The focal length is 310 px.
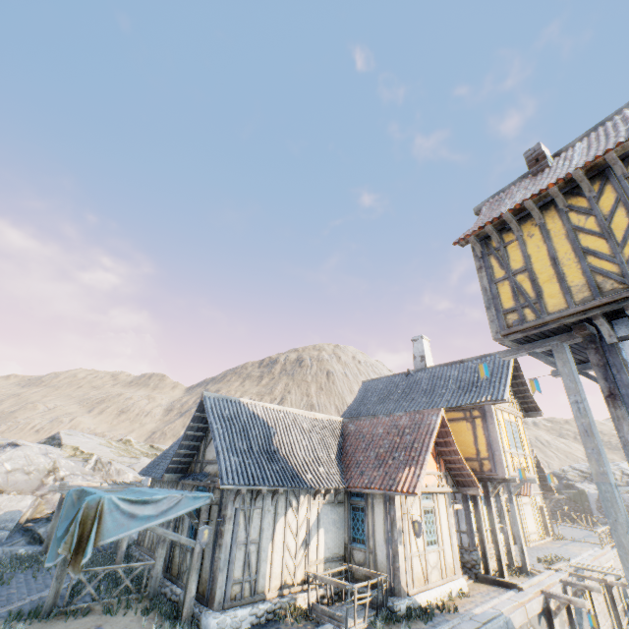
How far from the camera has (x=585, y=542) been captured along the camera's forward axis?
22906 mm

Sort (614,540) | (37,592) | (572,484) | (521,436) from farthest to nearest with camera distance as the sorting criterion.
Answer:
(572,484)
(521,436)
(37,592)
(614,540)

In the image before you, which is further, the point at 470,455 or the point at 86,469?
the point at 86,469

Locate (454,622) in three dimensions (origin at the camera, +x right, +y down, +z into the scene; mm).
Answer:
(4105, 9031, 9219)

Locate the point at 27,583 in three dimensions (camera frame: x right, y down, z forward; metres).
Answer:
(-10.07, 9.41, 11.02)

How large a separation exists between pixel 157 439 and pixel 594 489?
259 ft

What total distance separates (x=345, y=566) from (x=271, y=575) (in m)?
2.59

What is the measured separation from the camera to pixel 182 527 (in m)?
11.1

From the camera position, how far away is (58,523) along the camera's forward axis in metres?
9.23

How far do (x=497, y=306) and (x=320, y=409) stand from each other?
247 feet

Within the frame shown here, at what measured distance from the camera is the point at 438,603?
10.7 m

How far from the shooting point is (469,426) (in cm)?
1505

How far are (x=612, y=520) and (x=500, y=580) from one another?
9.97 metres

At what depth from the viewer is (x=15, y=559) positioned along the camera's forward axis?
13.2m

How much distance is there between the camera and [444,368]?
18.8m

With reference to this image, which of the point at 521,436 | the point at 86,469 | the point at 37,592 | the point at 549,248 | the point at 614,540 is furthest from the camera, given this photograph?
the point at 86,469

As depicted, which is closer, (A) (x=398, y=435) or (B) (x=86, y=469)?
(A) (x=398, y=435)

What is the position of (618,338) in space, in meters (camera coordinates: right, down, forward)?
(6.02, 0.48, 6.23)

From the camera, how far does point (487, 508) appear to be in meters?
14.0

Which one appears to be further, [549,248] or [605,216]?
[549,248]

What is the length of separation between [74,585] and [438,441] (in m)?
14.2

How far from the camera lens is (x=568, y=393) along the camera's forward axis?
6863 mm

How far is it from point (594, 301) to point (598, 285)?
1.14ft
